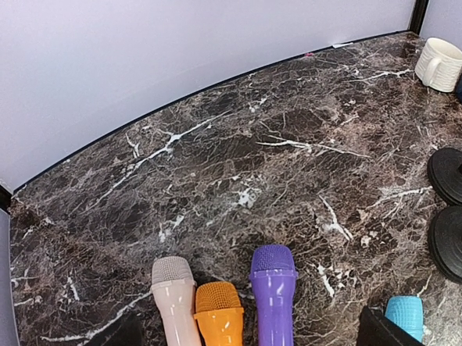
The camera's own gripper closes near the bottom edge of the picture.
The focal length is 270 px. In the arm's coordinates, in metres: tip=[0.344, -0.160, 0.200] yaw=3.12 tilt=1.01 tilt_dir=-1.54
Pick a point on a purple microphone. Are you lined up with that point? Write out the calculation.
Purple microphone: pixel (273, 275)
Going straight down, the gripper lands at: (261, 340)
Error right in the image ~ 0.013 m
Error up in the image ~ 0.061 m
Image right, in the arm's axes = (cos(yaw), sin(yaw)) = (cos(3.12), sin(3.12)) = (-1.000, 0.022)
Image up, in the arm's axes = (-sin(yaw), cos(yaw)) = (-0.022, -1.000)
Move = error right * image right + error up * image up = 0.013 * (-1.000, 0.022) + 0.061 * (-0.022, -1.000) = (-0.014, -0.061) m
New position = tip + move = (0.344, -0.160) + (-0.014, -0.061) = (0.330, -0.221) m
Distance to move = sqrt((-0.014)**2 + (-0.061)**2) = 0.063 m
Lined up (within 0.02 m)? 0.063 >= 0.02, so no
